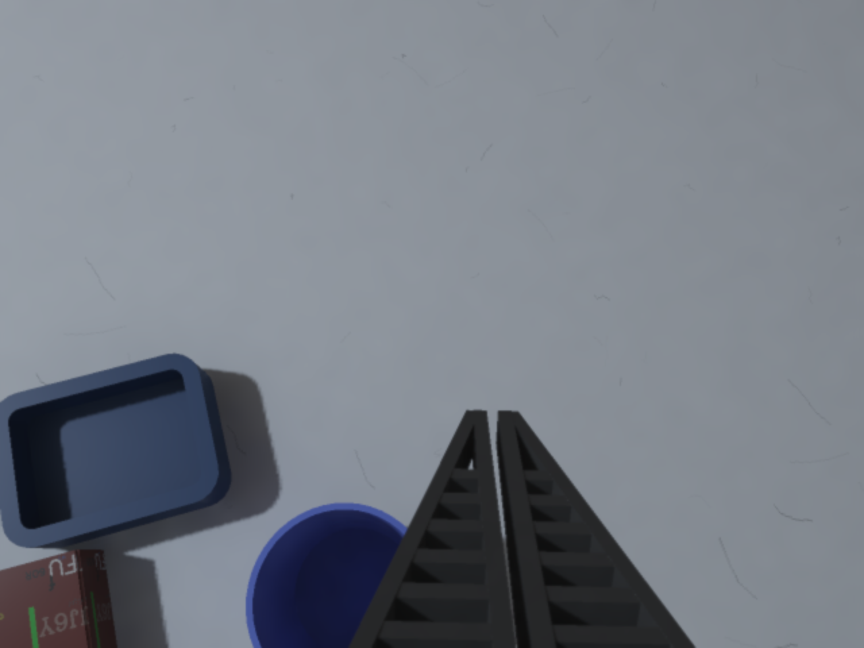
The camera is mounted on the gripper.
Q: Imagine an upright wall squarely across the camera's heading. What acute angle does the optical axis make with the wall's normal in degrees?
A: 73 degrees
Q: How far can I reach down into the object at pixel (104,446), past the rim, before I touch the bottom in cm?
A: 1.5 centimeters
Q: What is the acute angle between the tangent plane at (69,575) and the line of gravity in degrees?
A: 90 degrees
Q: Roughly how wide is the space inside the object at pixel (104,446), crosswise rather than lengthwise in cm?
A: 4.3 centimeters
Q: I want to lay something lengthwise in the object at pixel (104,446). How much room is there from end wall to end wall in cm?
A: 6.2 centimeters
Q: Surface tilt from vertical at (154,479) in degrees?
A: 90 degrees
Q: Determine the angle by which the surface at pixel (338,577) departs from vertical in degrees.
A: 90 degrees
